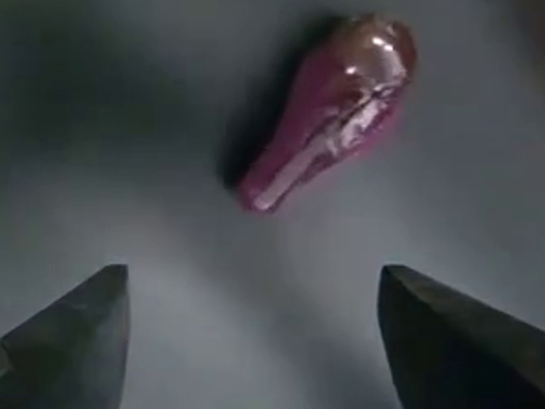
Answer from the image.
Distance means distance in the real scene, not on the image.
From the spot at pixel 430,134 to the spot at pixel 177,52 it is 7.6 cm.
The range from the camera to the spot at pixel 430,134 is 17.4 cm.
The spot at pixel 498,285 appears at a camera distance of 19.7 cm.
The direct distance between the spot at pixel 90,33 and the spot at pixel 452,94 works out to 10.0 cm.
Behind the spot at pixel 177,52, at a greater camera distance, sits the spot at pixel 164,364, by 2.3 cm.
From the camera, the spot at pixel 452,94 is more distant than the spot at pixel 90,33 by 3.3 cm.
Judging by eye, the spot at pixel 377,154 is 17.1 cm from the camera.
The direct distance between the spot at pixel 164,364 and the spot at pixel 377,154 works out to 8.5 cm.
